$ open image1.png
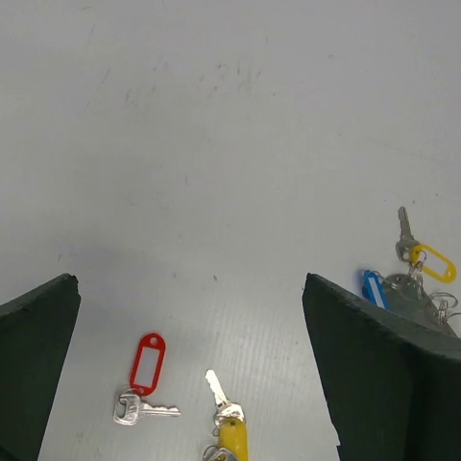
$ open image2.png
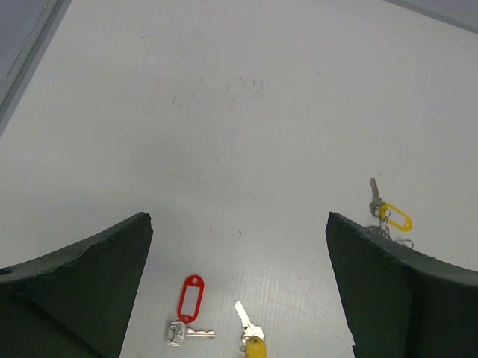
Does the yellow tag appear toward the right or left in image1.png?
right
